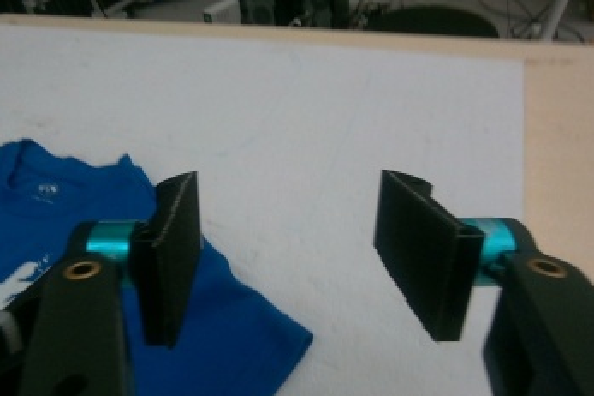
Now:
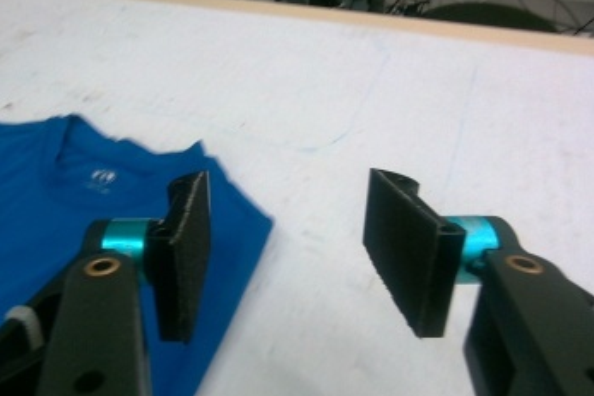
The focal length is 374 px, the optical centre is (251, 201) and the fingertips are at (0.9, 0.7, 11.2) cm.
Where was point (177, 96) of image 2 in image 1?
[116, 116]
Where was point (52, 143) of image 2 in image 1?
[6, 164]
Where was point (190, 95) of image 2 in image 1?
[128, 114]
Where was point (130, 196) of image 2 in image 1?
[70, 205]
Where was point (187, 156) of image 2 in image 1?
[121, 167]
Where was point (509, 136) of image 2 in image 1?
[387, 130]
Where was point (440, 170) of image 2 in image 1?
[325, 162]
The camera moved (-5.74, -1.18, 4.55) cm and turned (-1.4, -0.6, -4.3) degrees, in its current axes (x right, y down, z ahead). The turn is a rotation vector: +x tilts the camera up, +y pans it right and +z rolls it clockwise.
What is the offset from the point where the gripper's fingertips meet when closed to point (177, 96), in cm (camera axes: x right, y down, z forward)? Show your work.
In image 1: (116, 116)
Lens distortion: small
Corrected for the turn = (116, 116) rotated by (1.4, 0.6, 4.3) degrees = (127, 97)
Parallax in x = 127 − 177 = -50 px
Pixels from centre = 127 − 251 = -124 px
Depth = (focal length × move right − pixels from centre × move ahead) ÷ parallax = (374 × (-5.74) − (-124) × 4.55) ÷ (-50) = (-2146.76 − (-564.2)) ÷ (-50) = -1582.56 ÷ (-50) = 31.7 cm
Right of the camera = (x − centre x) × depth ÷ focal length = (177 − 251) × 31.7 ÷ 374 = -6.3 cm
Down from the camera = (y − centre y) × depth ÷ focal length = (96 − 201) × 31.7 ÷ 374 = -8.9 cm
From the fingertips = (right, down, depth) − fingertips = (-6.3, -8.9, 31.7) − (0.9, 0.7, 11.2) = (-7.2, -9.6, 20.5) cm
Would closing now pinch that exact spot? no
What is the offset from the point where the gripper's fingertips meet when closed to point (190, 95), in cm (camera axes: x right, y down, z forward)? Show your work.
In image 1: (128, 114)
Lens distortion: small
Corrected for the turn = (128, 114) rotated by (1.4, 0.6, 4.3) degrees = (139, 96)
Parallax in x = 139 − 190 = -51 px
Pixels from centre = 139 − 251 = -112 px
Depth = (focal length × move right − pixels from centre × move ahead) ÷ parallax = (374 × (-5.74) − (-112) × 4.55) ÷ (-51) = (-2146.76 − (-509.6)) ÷ (-51) = -1637.16 ÷ (-51) = 32.1 cm
Right of the camera = (x − centre x) × depth ÷ focal length = (190 − 251) × 32.1 ÷ 374 = -5.2 cm
Down from the camera = (y − centre y) × depth ÷ focal length = (95 − 201) × 32.1 ÷ 374 = -9.1 cm
From the fingertips = (right, down, depth) − fingertips = (-5.2, -9.1, 32.1) − (0.9, 0.7, 11.2) = (-6.1, -9.8, 20.9) cm
Would closing now pinch that exact spot? no
